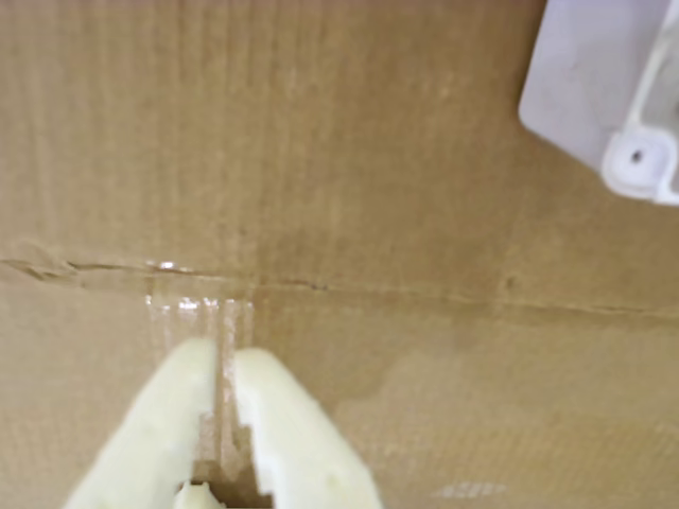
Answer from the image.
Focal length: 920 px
pixel column 20, row 22 camera depth - 14 cm.
camera range to pixel column 456, row 222 - 17 cm.
pixel column 651, row 90 range from camera - 11 cm.
pixel column 249, row 221 or pixel column 619, row 374 in front - Pixel column 249, row 221.
camera depth of pixel column 20, row 198 - 16 cm.
pixel column 164, row 89 distance from viewpoint - 15 cm.
